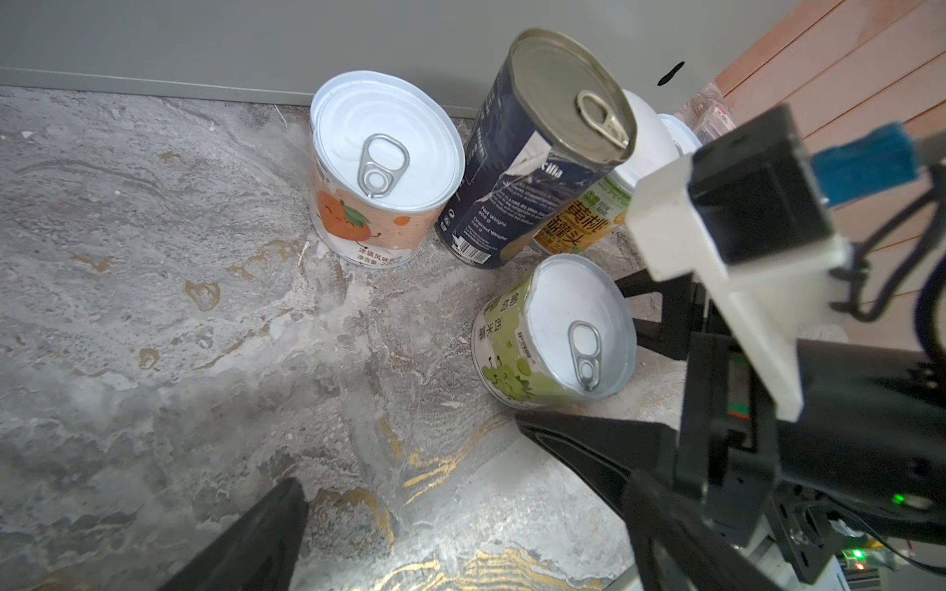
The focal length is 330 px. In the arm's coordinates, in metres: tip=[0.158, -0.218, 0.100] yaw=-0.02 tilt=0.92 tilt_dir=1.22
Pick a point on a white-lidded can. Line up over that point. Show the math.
White-lidded can: at (386, 138)
Going straight down, the gripper lands at: (388, 475)
Offset right in the image ≈ -0.027 m
Offset up in the image ≈ 0.140 m
Image right, in the arm's axes = (cos(yaw), sin(yaw)) = (cos(-0.02), sin(-0.02)) = (1.000, -0.020)
Image up, in the arm's axes = (-sin(yaw), cos(yaw)) = (0.020, 1.000)
Move = offset right × image right + offset up × image up = -0.027 × (1.000, -0.020) + 0.140 × (0.020, 1.000) = (-0.024, 0.141) m
Goal = tip + move = (0.158, -0.218) + (-0.024, 0.141) = (0.134, -0.077) m
Distance to move = √((-0.024)² + 0.141²) = 0.143 m
Lined up to begin with (within 0.02 m)? 0.143 ≥ 0.02, so no
